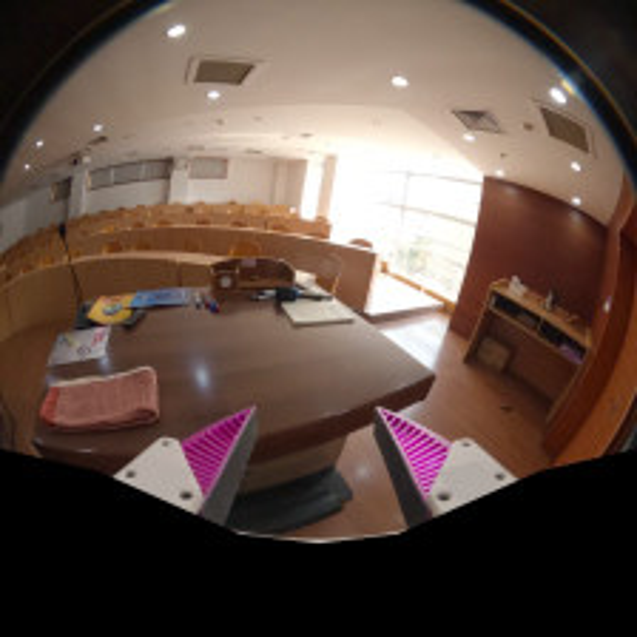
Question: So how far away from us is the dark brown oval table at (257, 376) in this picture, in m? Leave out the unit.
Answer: 0.618

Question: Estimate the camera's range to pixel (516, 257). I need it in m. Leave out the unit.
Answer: 2.605

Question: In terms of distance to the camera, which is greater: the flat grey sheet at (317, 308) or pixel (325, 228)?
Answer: pixel (325, 228)

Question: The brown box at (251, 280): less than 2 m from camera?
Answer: yep

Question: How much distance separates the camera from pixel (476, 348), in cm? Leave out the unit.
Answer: 302.7

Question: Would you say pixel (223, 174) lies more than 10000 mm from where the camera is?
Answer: nope

